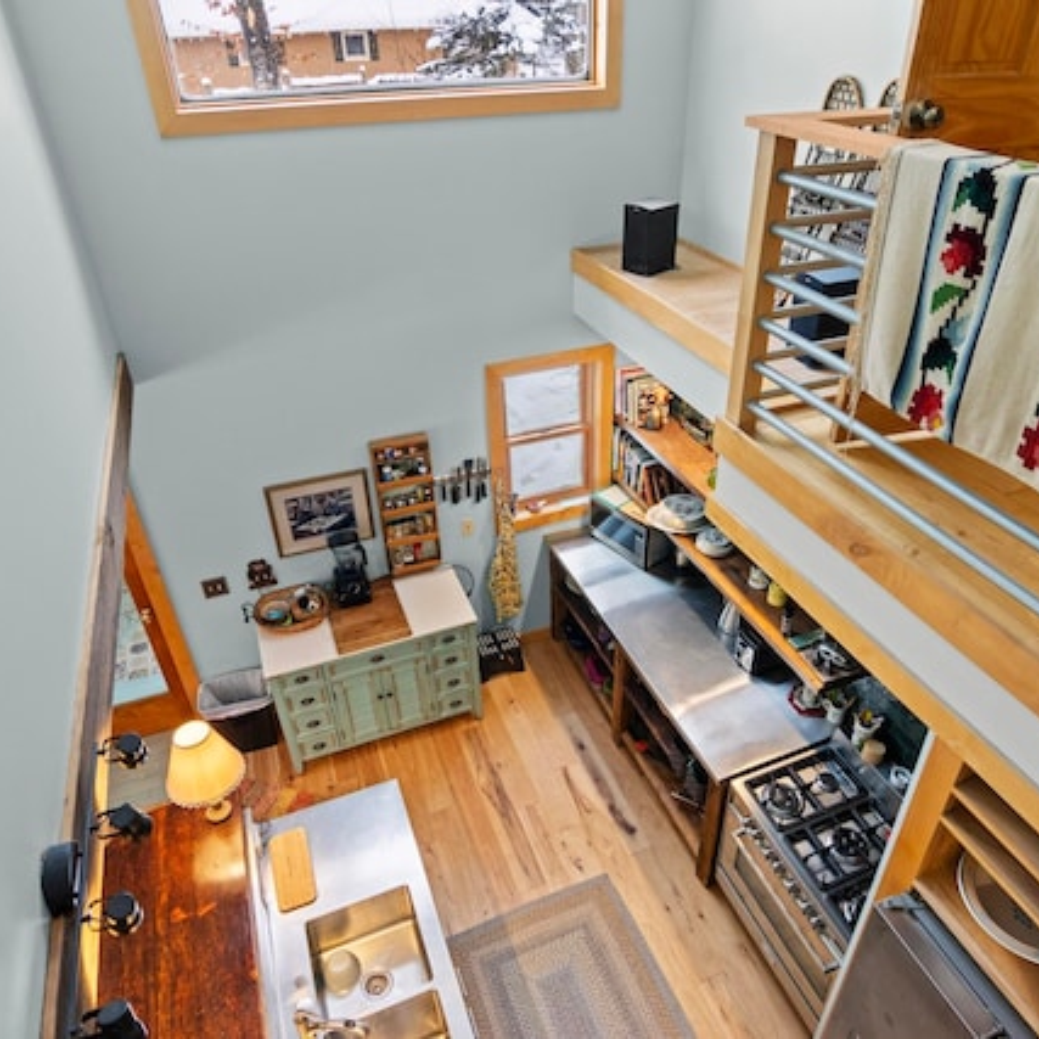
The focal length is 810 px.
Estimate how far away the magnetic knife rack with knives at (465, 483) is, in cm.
450.8
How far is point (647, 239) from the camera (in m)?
3.55
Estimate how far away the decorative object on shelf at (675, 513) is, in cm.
431.2
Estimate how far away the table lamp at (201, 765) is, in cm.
281.4
